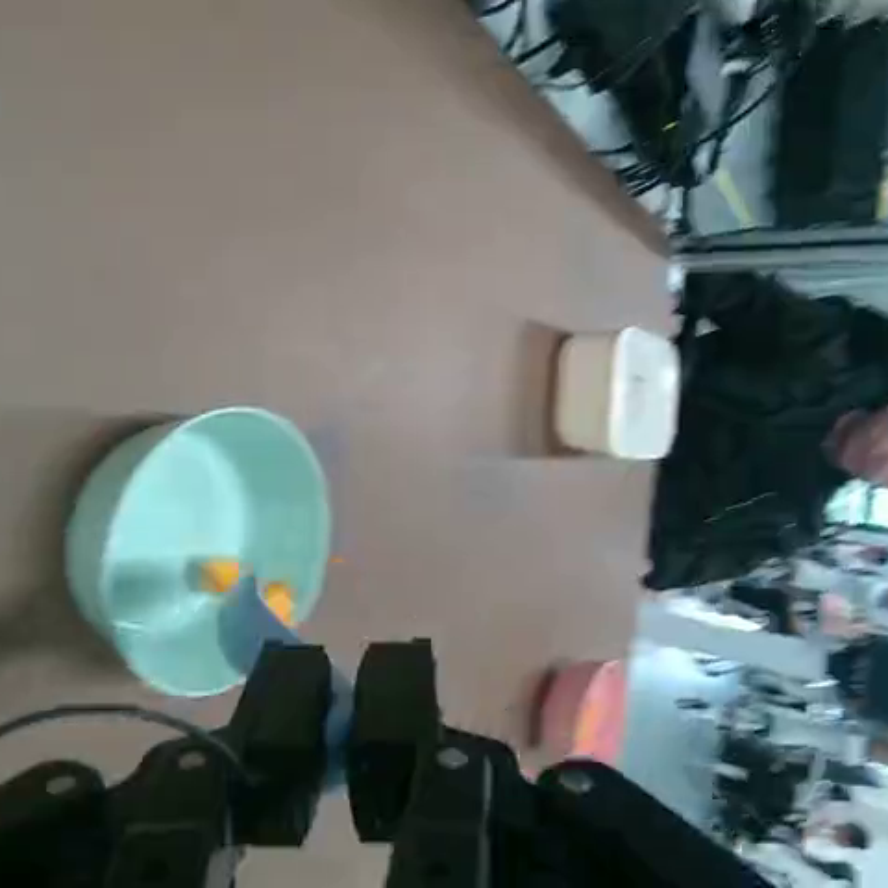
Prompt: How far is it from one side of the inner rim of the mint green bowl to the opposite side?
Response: 0.11 m

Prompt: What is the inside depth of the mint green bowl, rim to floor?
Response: 0.04 m

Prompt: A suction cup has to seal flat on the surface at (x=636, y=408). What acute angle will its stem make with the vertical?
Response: 2 degrees

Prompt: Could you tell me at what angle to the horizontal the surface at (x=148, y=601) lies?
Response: 2 degrees

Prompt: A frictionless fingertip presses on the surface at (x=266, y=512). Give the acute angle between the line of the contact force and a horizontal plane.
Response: 23 degrees

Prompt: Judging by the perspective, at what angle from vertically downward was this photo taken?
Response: 59 degrees

